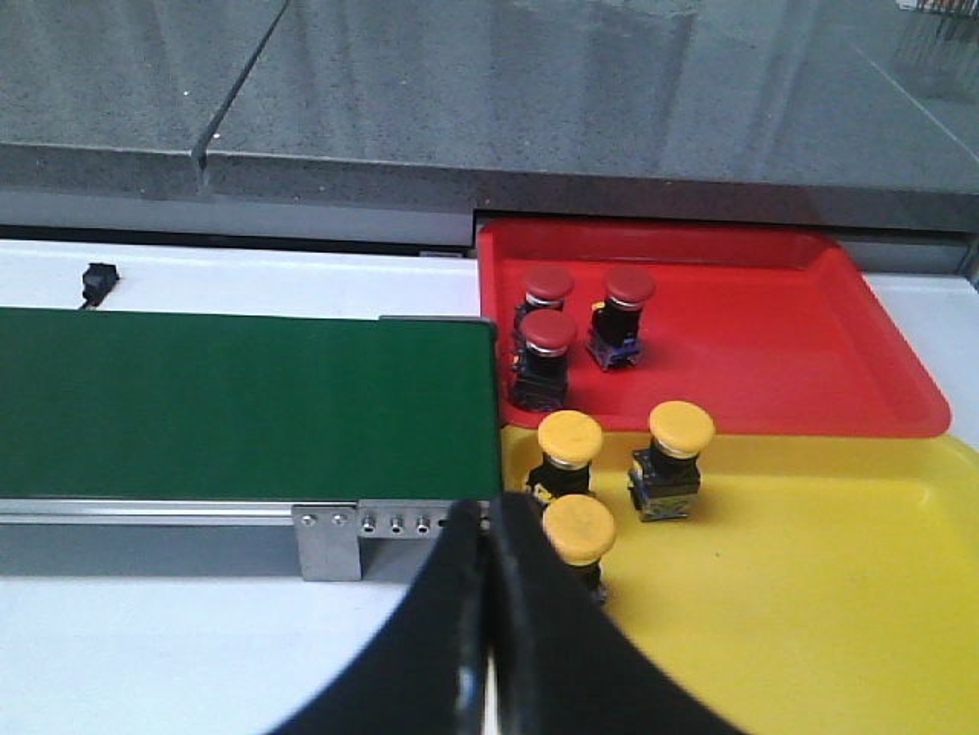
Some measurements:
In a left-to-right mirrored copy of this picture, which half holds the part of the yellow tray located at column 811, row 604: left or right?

left

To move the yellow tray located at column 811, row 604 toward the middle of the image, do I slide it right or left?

left

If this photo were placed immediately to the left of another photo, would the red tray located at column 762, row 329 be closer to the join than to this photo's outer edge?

yes

